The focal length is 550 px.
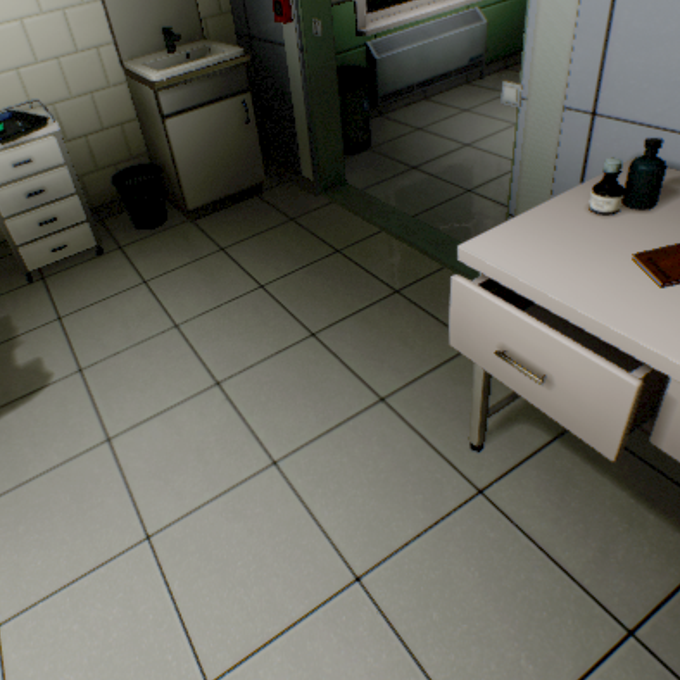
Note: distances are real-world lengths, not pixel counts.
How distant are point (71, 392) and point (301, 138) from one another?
2.10m

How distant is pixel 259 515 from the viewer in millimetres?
1947

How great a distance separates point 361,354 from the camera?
2.49 metres

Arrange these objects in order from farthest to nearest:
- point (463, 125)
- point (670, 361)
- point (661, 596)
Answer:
point (463, 125) > point (661, 596) > point (670, 361)

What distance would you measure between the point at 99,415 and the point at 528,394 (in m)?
1.73

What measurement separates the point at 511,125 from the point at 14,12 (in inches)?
136

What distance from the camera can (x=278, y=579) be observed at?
1.79m

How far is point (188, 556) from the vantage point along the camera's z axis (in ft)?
6.07

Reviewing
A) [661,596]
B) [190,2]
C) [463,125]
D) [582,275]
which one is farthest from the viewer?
[463,125]

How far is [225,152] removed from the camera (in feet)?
11.0

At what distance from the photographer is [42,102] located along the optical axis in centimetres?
304

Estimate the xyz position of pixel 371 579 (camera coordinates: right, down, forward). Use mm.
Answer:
(78, 698, 1783)

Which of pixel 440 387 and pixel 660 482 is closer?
pixel 660 482

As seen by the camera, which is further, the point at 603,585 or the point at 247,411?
the point at 247,411

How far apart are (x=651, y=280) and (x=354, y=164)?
9.46ft

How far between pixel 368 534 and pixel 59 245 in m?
2.43

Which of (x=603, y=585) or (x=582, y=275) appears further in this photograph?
(x=603, y=585)

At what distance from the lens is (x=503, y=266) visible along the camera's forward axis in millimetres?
1451

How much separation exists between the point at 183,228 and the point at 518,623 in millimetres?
2759

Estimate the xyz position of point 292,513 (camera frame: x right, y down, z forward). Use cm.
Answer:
(-18, 57, 195)

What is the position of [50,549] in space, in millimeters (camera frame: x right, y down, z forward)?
(-999, 711, 1882)

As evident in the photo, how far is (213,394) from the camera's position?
7.77ft

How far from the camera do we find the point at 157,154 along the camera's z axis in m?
3.40
